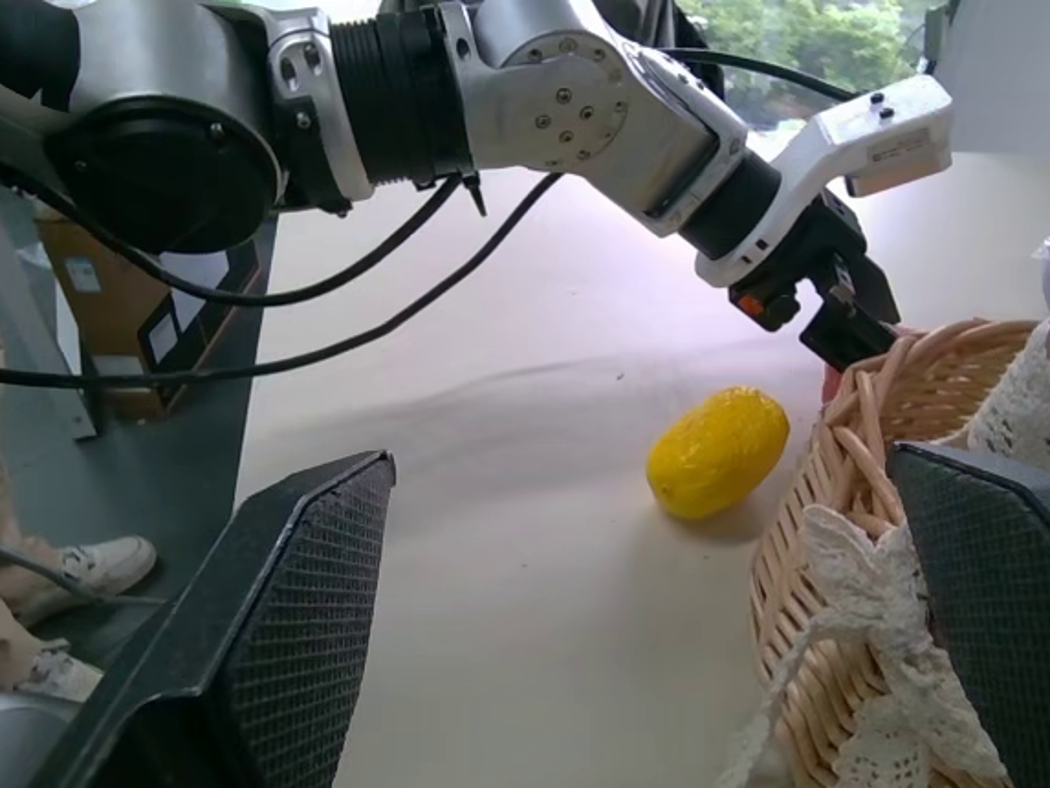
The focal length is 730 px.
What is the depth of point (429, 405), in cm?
35.9
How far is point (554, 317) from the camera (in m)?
0.43
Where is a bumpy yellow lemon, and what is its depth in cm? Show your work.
Location: (715, 457)
Edge pixels: (664, 506), (770, 400)
Apparent size = √((770 - 664)² + (506 - 400)²) = 150 px
Physical size ≈ 6.4 cm
Distance = focal length · physical size / apparent size = 730 · 6.4 / 150 = 31.1 cm
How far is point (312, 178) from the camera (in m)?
0.25
